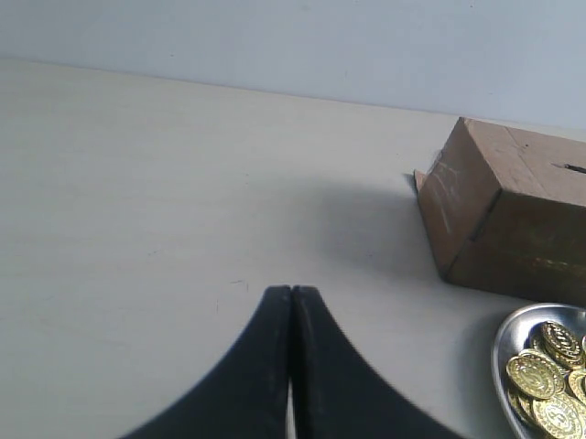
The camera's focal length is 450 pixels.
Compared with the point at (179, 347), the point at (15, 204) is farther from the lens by 8.0 cm.
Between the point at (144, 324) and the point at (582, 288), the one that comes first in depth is the point at (144, 324).
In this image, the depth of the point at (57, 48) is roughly 59.5 cm.
